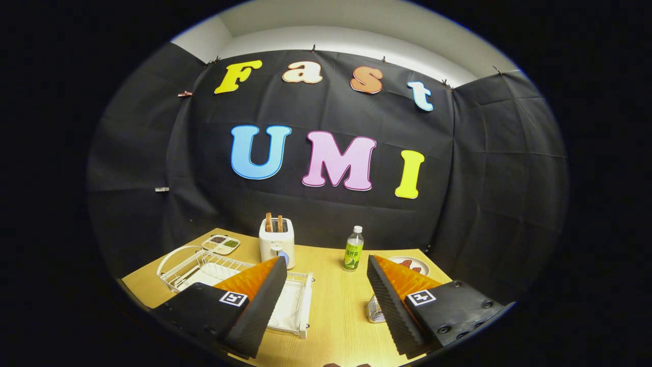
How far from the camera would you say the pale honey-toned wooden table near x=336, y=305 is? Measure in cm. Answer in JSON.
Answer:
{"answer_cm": 36.8}
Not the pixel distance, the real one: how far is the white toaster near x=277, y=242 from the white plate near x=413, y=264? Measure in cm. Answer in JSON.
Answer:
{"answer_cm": 56.9}
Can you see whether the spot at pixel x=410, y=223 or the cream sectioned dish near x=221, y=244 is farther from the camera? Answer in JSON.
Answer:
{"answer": "spot at pixel x=410, y=223"}
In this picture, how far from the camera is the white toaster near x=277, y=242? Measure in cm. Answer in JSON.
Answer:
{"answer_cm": 48.6}
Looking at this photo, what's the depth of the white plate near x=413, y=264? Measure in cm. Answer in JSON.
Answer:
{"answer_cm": 59.1}
